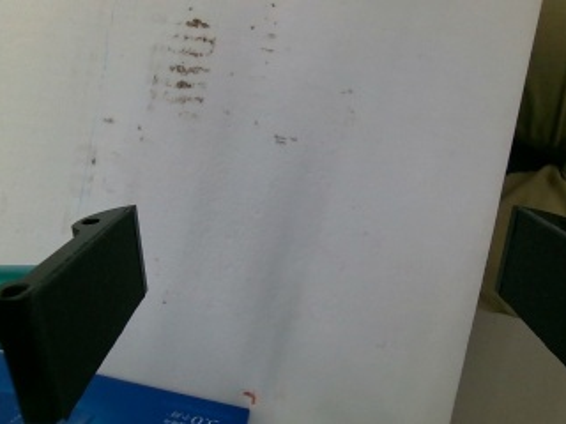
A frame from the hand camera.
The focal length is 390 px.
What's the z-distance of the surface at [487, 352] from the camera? 637 millimeters
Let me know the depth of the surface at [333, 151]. 273 millimeters
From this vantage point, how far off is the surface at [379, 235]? 272 millimeters
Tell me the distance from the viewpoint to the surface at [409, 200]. 271 millimeters
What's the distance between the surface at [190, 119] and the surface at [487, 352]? 624 millimeters
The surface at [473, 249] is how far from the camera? 269 millimeters
